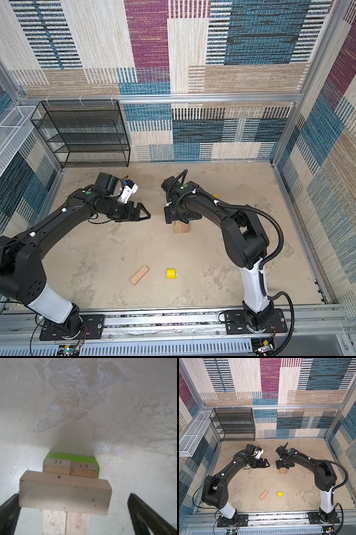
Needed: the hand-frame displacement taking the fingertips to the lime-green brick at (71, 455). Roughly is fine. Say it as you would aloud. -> zero inches to the left, zero inches up, two inches forward
